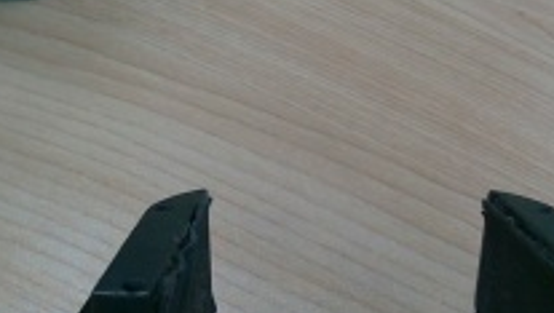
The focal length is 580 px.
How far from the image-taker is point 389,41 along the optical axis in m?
0.215

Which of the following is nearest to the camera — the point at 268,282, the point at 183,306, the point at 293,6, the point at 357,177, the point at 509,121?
the point at 183,306

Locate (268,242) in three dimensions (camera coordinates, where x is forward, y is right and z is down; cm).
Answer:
(16.0, -0.2, 2.4)

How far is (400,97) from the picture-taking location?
198 millimetres

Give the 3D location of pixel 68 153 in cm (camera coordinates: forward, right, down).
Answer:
(17.2, -6.1, -0.1)

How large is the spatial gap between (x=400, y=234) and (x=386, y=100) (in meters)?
0.052

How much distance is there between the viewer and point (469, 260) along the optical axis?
0.161 metres

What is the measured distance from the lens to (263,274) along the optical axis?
15.3 cm

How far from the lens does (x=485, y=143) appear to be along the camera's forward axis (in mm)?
189

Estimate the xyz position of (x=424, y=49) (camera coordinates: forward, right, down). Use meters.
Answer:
(0.214, 0.054, -0.039)

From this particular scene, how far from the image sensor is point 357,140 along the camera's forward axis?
0.606ft

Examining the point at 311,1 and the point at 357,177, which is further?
the point at 311,1

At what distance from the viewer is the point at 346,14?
0.222 m

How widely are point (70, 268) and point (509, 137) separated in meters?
0.141

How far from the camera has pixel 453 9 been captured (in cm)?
23.1

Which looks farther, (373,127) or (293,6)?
(293,6)

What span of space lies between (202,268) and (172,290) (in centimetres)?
1.9

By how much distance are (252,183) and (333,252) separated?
0.032 m

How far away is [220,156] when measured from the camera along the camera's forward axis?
176 mm

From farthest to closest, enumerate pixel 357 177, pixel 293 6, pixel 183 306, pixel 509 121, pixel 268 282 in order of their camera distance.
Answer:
1. pixel 293 6
2. pixel 509 121
3. pixel 357 177
4. pixel 268 282
5. pixel 183 306

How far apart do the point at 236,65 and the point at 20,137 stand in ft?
0.236

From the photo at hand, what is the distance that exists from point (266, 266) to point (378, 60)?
0.302ft

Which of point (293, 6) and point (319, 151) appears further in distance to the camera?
point (293, 6)
